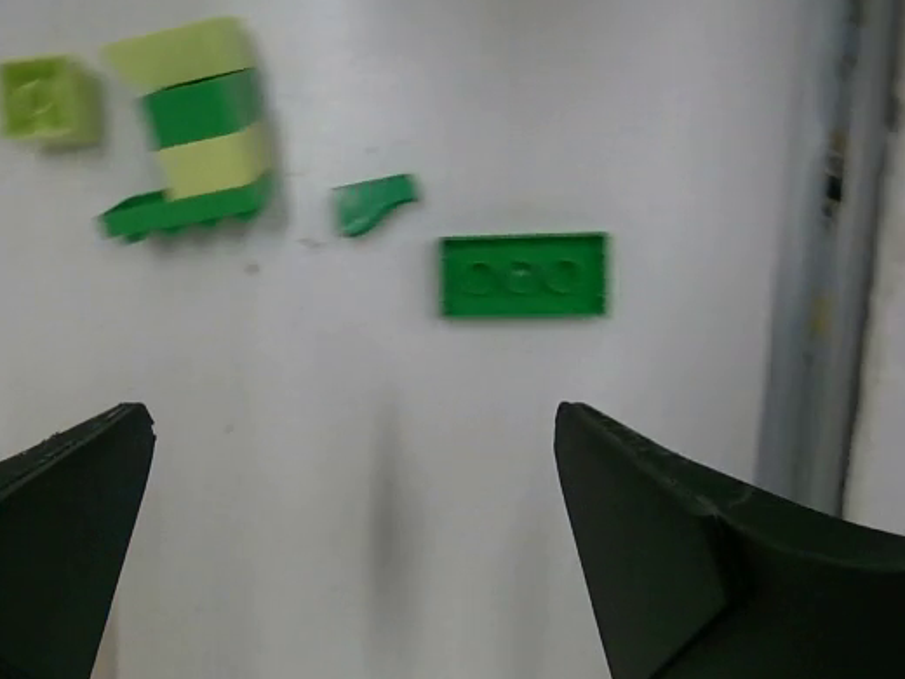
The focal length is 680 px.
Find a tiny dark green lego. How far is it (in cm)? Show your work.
Pixel: (495, 274)
Edges: (441, 275), (606, 275)
Size in the image = 606 - 441 = 165 px
True size: about 6.3 cm
Depth = focal length * true size / size in the image = 680 * 6.3 / 165 = 26.0 cm
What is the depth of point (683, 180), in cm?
25.7
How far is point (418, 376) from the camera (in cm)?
28.1
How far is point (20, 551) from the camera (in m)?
0.10
